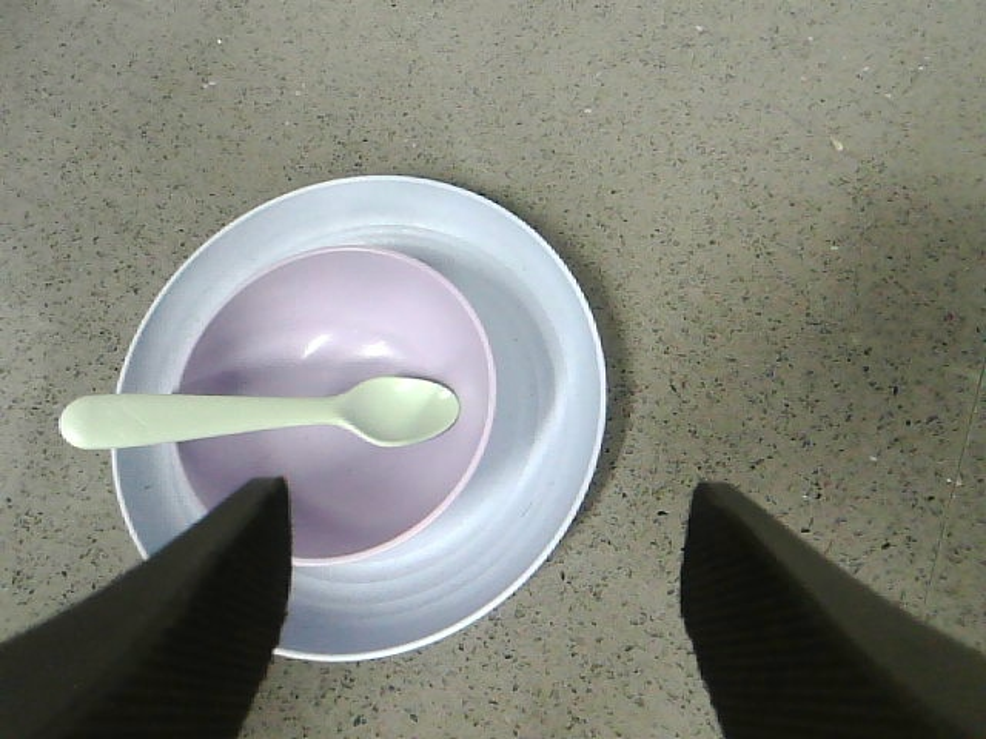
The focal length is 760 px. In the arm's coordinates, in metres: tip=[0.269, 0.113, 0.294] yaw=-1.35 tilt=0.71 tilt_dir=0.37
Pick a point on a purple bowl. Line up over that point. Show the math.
Purple bowl: pixel (333, 319)
Going straight down, the gripper lands at: (541, 579)
Gap right in the image: about -0.096 m
Gap up in the image: about 0.115 m
Image right, in the arm's axes = (cos(yaw), sin(yaw)) = (cos(-1.35), sin(-1.35)) = (0.219, -0.976)
Image up, in the arm's axes = (-sin(yaw), cos(yaw)) = (0.976, 0.219)
Move = gap right * image right + gap up * image up = -0.096 * (0.219, -0.976) + 0.115 * (0.976, 0.219) = (0.091, 0.119) m
New position = tip + move = (0.269, 0.113) + (0.091, 0.119) = (0.360, 0.232) m
Distance to move = sqrt(0.091^2 + 0.119^2) = 0.150 m
Lined up to begin with (within 0.02 m)? 0.150 >= 0.02, so no
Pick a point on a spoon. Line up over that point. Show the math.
Spoon: pixel (395, 411)
Going straight down, the gripper lands at: (541, 579)
Gap right in the image: about -0.064 m
Gap up in the image: about 0.070 m
Image right, in the arm's axes = (cos(yaw), sin(yaw)) = (cos(-1.35), sin(-1.35)) = (0.219, -0.976)
Image up, in the arm's axes = (-sin(yaw), cos(yaw)) = (0.976, 0.219)
Move = gap right * image right + gap up * image up = -0.064 * (0.219, -0.976) + 0.070 * (0.976, 0.219) = (0.054, 0.078) m
New position = tip + move = (0.269, 0.113) + (0.054, 0.078) = (0.323, 0.191) m
Distance to move = sqrt(0.054^2 + 0.078^2) = 0.095 m
Lined up to begin with (within 0.02 m)? 0.095 >= 0.02, so no
